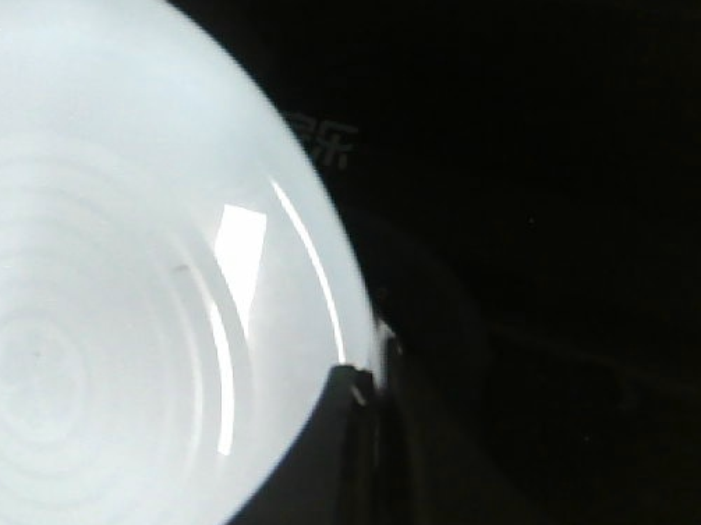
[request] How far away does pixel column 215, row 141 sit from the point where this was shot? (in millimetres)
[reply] Depth: 139 mm.
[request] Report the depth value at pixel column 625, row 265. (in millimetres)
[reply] Pixel column 625, row 265 sits about 190 mm away.
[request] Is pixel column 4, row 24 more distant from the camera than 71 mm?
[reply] yes
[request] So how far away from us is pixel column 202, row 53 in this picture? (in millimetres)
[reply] 135 mm from the camera.
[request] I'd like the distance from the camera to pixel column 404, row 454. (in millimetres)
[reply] It's about 85 mm away.
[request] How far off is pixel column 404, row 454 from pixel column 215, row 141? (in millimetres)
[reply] Straight line: 80 mm.
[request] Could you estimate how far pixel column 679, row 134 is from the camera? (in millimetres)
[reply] Approximately 192 mm.
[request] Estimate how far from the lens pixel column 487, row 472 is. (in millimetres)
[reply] 81 mm from the camera.
